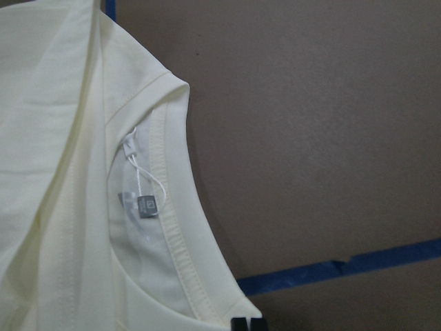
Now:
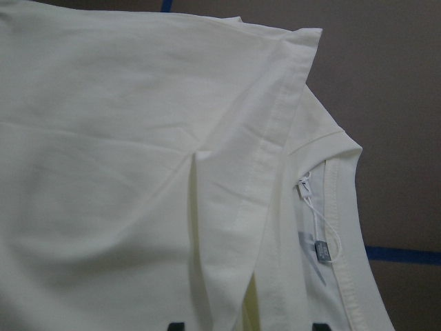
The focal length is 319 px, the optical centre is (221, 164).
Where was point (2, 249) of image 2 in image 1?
out of view
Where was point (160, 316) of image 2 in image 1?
out of view
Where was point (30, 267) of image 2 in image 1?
out of view
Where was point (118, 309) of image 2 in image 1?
out of view
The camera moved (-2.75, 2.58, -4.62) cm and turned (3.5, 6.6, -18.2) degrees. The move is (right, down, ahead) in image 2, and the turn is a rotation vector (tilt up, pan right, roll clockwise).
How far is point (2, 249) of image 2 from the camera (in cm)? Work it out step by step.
In image 1: out of view, so can't triangulate
Depth ≈ 19.6 cm
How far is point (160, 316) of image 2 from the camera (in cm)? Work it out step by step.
In image 1: out of view, so can't triangulate
Depth ≈ 18.9 cm
